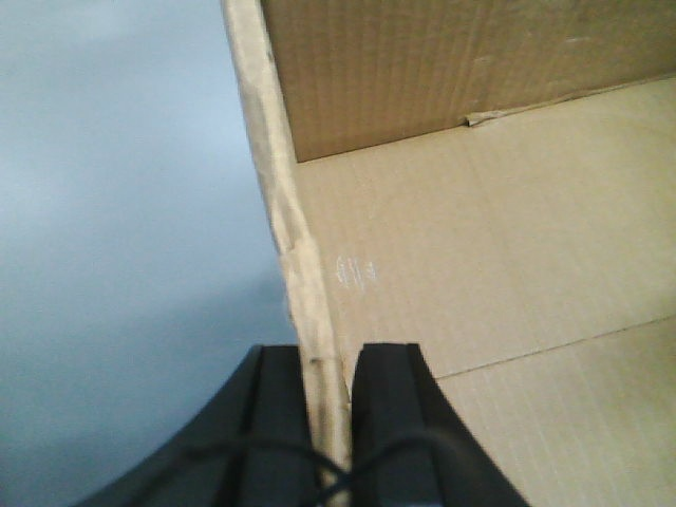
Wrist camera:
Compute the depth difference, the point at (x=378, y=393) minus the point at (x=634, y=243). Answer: I'd say -0.221 meters.
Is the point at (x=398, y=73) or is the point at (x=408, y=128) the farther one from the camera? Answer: The point at (x=408, y=128), it's more distant.
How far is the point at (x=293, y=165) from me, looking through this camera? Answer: Roughly 0.114 meters from the viewpoint.
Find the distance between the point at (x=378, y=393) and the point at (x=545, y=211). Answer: Approximately 0.264 meters.
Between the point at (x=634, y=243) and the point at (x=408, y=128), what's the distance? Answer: 0.149 meters or so.
